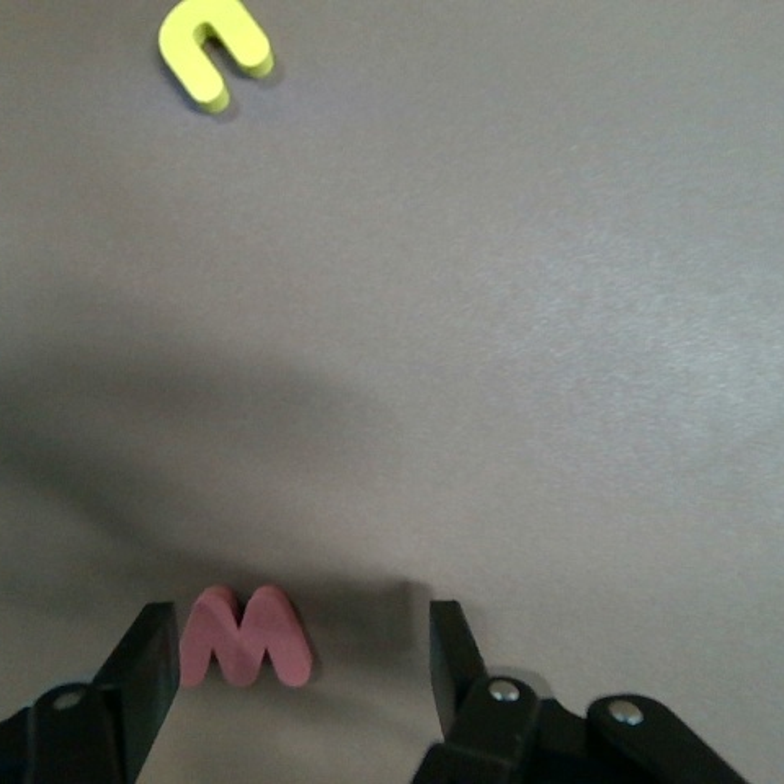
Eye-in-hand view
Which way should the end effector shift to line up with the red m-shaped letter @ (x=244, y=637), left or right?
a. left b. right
a.
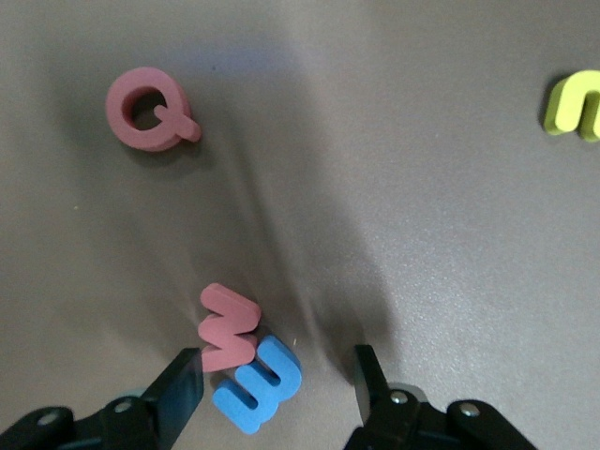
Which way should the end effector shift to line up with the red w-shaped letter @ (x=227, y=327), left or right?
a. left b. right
a.
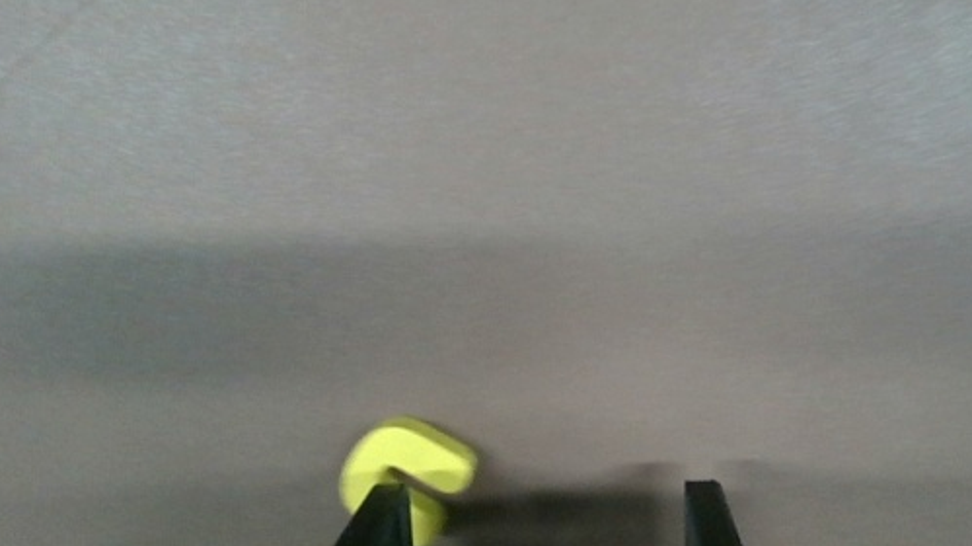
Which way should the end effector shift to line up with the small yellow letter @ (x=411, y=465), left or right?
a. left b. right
a.
